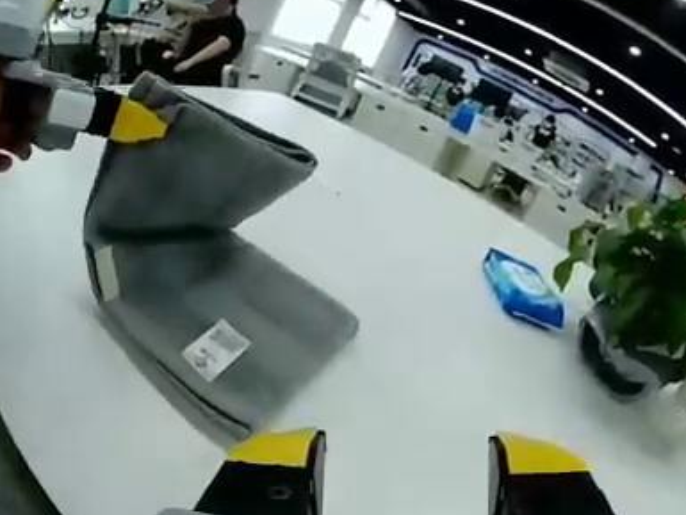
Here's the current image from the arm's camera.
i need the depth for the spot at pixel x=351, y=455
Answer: 24.3 cm from the camera.
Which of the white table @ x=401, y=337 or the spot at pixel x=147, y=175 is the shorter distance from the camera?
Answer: I'd say the spot at pixel x=147, y=175.
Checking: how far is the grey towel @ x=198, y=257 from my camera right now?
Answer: Around 33.7 cm.
